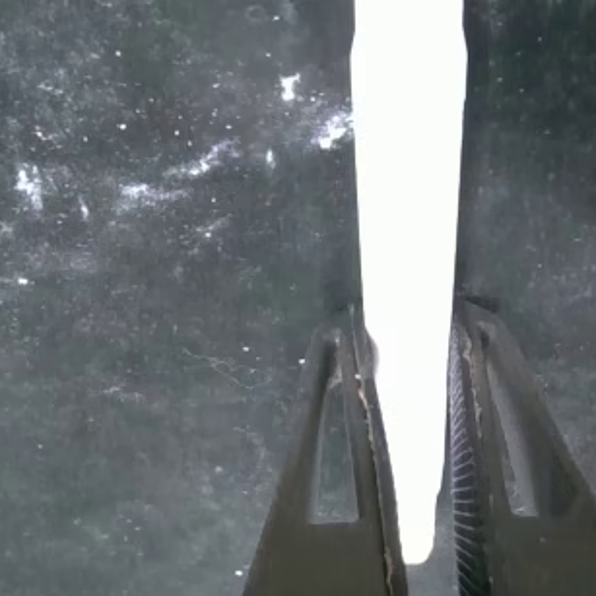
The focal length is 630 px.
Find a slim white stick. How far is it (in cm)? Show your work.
Location: (406, 214)
Edges: (362, 282), (453, 282)
Span in the image = 453 - 362 = 91 px
True span ≈ 1.6 cm
Distance from the camera = focal length * true span / span in the image = 630 * 1.6 / 91 = 11.1 cm
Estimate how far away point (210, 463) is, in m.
0.149
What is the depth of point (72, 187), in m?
0.104
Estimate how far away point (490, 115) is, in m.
0.099
